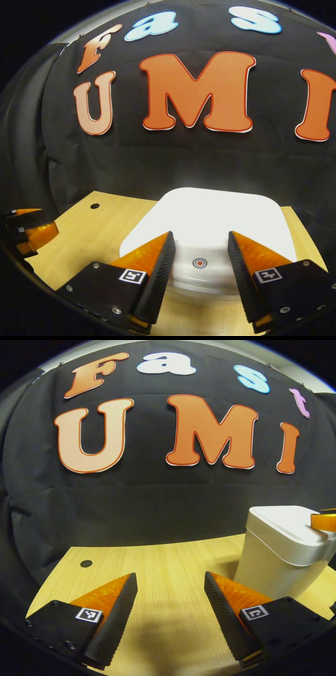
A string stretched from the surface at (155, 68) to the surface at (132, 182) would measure 54.6 cm.
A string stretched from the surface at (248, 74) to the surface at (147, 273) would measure 48.4 cm.
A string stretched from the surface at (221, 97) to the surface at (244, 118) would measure 9.4 cm.
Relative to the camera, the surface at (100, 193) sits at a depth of 85.7 cm.
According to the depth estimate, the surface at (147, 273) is 7.0 cm from the camera.
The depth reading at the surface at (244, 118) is 36.2 cm.
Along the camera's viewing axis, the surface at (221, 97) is 35.3 cm out.
